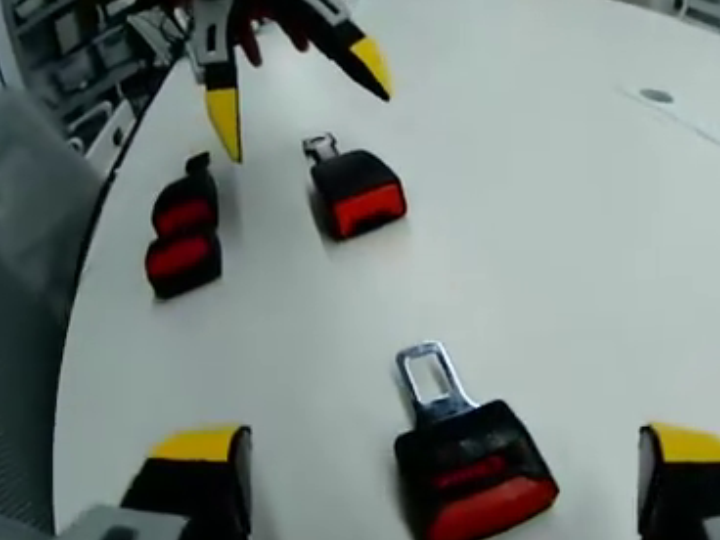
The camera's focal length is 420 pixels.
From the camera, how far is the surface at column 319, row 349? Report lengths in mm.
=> 204 mm
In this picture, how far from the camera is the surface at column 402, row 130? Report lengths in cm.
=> 35.8 cm
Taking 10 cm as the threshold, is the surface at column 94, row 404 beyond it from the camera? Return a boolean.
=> true
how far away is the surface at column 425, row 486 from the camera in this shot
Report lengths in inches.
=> 4.8 in
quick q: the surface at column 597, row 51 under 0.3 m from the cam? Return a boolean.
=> false
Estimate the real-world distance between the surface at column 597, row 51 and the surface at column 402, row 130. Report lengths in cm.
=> 37.5 cm
